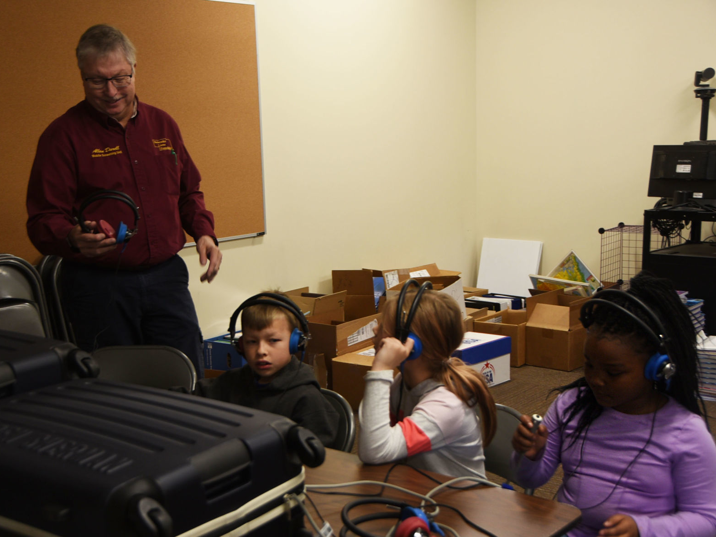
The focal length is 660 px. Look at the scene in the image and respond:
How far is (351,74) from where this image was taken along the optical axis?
14.2 feet

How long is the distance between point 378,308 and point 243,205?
994mm

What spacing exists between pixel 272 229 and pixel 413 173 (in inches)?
57.5

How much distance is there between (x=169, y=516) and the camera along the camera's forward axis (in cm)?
64

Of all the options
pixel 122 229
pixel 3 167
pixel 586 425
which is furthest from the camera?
pixel 3 167

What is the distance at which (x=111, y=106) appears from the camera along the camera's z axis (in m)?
2.10

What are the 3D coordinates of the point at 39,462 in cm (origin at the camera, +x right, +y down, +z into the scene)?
(-33, 20, 69)

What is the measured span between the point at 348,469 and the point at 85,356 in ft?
1.74

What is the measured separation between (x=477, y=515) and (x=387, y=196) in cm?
377

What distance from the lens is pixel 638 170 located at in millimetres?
4789

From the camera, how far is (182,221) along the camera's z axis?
241 cm

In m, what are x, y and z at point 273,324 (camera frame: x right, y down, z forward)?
(-0.23, 0.15, 1.76)

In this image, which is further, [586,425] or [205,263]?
[205,263]

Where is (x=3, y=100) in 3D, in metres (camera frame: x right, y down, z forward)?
(-1.45, -0.69, 2.67)

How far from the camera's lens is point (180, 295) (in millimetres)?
2281

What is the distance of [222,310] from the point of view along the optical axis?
3618mm

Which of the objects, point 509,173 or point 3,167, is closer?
point 3,167

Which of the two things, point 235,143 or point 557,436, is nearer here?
point 557,436

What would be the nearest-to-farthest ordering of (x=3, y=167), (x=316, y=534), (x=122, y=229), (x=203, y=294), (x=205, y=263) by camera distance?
(x=316, y=534) → (x=122, y=229) → (x=205, y=263) → (x=3, y=167) → (x=203, y=294)

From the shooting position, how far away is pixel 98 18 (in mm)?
2951

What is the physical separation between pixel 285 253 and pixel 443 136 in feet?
6.17

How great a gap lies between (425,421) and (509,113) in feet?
14.5

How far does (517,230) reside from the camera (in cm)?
545
